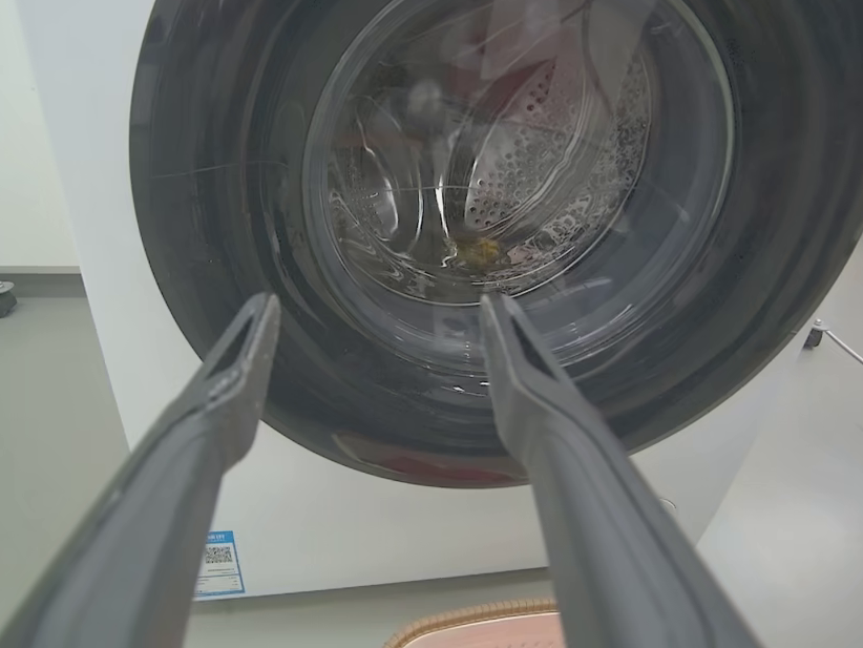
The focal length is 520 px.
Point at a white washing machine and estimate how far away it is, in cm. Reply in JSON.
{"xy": [413, 100], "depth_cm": 32.8}
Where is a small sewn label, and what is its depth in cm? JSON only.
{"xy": [222, 576], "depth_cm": 51.5}
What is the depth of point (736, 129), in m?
0.33
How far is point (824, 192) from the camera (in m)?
0.34
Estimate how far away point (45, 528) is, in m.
0.59
